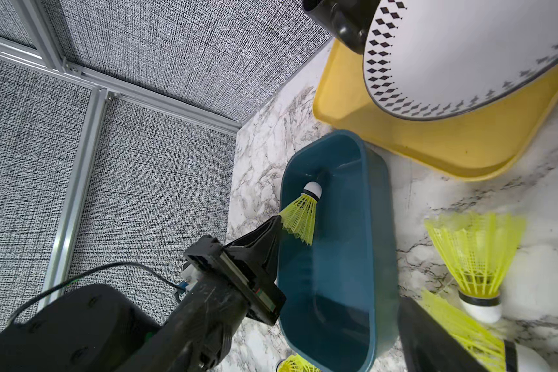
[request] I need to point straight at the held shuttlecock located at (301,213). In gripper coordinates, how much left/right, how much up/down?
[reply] Go 0.1 cm left and 7.1 cm down.
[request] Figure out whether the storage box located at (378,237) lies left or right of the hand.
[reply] Confirmed: right.
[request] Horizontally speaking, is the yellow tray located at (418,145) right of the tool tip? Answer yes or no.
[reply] yes
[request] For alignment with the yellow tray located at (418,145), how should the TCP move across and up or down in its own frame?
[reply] It's 13.1 cm right and 2.0 cm up.
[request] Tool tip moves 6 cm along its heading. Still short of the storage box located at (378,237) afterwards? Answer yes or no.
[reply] yes
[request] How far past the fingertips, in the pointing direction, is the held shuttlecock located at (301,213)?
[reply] Roughly 19.1 cm.
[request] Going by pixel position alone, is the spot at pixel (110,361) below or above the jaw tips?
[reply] In the photo, the spot at pixel (110,361) is below the jaw tips.
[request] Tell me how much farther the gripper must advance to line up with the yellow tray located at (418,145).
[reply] Close to 17.8 cm.
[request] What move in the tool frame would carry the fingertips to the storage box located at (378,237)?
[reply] Move 7.6 cm right, 4.8 cm down and 11.2 cm forward.
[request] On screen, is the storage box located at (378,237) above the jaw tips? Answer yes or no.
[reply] Yes.
